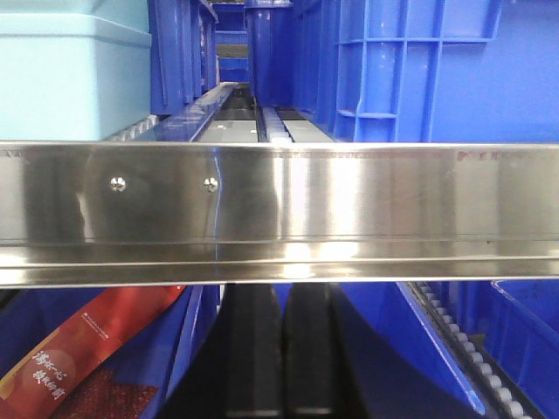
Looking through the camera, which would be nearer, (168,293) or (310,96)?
(310,96)

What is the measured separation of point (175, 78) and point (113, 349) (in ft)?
1.83

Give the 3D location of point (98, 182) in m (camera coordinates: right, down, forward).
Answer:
(-0.107, -0.007, 0.259)

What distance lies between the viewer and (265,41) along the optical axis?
726mm

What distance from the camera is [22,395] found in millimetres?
698

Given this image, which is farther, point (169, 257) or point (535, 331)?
point (535, 331)

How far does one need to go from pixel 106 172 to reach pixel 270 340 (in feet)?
0.67

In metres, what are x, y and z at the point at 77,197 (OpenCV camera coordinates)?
(-0.120, 0.002, 0.259)

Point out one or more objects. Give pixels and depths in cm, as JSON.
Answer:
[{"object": "blue bin", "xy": [410, 70], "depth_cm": 31.8}, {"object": "beam", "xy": [350, 192], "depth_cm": 27.6}]

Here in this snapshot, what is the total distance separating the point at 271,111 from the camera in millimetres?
696

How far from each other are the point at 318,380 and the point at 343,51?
31.6cm

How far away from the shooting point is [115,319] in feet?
2.72

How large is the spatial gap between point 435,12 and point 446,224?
15.0 centimetres

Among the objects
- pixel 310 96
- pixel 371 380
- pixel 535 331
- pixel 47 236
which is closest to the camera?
pixel 371 380

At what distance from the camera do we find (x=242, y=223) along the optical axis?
0.885 feet

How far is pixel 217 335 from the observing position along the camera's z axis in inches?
3.36

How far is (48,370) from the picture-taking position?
740mm

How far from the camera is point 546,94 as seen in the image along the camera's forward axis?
0.35 m
